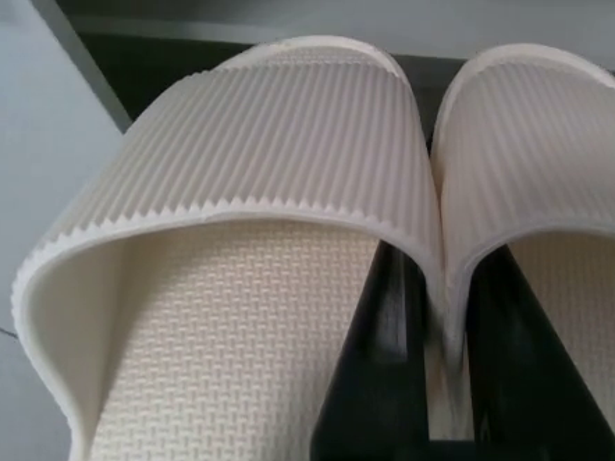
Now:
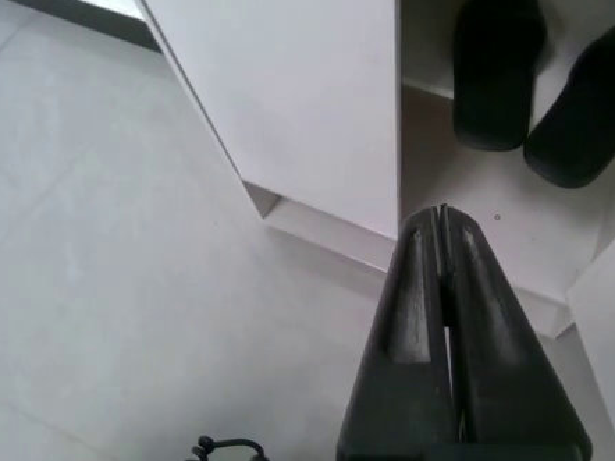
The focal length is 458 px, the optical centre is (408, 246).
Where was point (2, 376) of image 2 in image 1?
out of view
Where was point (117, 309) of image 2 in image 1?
out of view
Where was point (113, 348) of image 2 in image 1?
out of view
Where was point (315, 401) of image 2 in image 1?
out of view
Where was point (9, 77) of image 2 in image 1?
out of view
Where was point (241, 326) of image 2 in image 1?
out of view
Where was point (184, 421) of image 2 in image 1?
out of view
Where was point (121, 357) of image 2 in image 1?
out of view
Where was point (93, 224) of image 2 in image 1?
out of view
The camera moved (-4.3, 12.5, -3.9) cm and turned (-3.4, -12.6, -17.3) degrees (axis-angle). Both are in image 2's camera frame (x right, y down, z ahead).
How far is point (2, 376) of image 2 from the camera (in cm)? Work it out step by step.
Same point in image 1: out of view, so can't triangulate
Depth by eye ≈ 73.7 cm
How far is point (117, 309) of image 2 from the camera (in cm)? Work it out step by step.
Same point in image 1: out of view, so can't triangulate
Depth by eye ≈ 76.3 cm
